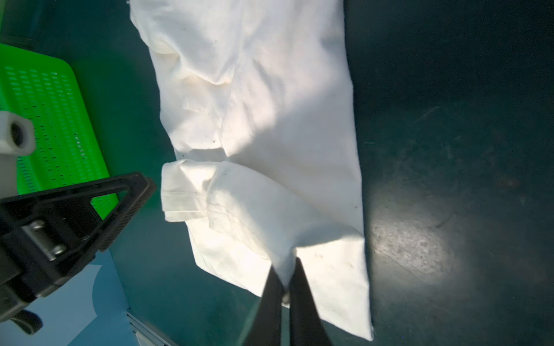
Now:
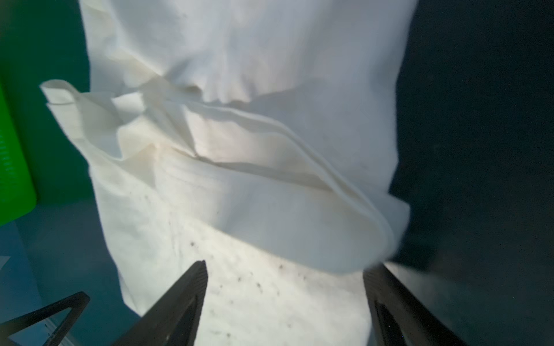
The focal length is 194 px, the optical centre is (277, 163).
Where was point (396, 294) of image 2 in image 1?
on the gripper
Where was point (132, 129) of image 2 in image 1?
[190, 123]
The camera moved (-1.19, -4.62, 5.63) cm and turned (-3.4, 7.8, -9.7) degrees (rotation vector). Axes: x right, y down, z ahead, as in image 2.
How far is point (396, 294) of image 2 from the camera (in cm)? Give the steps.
In image 1: it moves with the camera, so can't triangulate
Depth ≈ 7.1 cm
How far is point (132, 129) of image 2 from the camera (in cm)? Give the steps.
In image 1: (190, 123)
Lens distortion: small
Corrected for the turn = (190, 123) rotated by (3.4, -7.8, 9.7) degrees = (164, 90)
Shift in y = 90 − 129 = -39 px
Pixels from centre = 90 − 163 = -73 px
Depth = (focal length × move down − pixels from centre × move ahead) / shift = (194 × (-4.62) − (-73) × 5.63) / (-39) = (-896.28 − (-410.99)) / (-39) = -485.29 / (-39) = 12.4 cm
